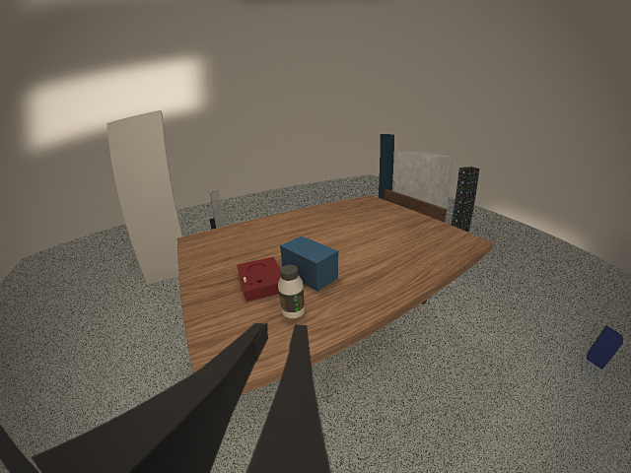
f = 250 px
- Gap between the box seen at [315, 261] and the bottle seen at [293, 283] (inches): 2
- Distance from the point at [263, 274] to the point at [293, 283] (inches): 5
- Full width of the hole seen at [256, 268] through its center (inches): 2
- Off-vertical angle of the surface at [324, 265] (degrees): 1
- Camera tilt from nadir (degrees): 65
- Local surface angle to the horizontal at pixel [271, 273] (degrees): 1
